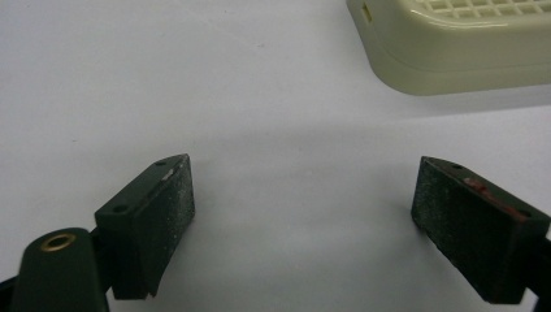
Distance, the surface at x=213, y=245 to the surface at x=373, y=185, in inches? 2.5in.
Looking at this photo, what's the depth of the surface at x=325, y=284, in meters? 0.091m.
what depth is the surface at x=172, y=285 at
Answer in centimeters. 9.2cm.
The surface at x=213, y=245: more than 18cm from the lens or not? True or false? False.
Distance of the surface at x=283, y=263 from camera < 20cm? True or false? True.
